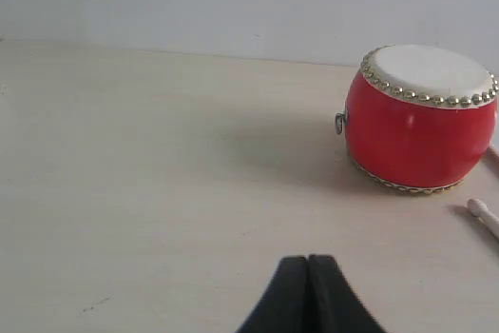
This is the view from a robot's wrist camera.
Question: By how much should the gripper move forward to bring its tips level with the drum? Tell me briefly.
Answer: Approximately 10.7 inches.

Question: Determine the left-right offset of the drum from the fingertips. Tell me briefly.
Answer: Estimate: 3.6 inches to the right.

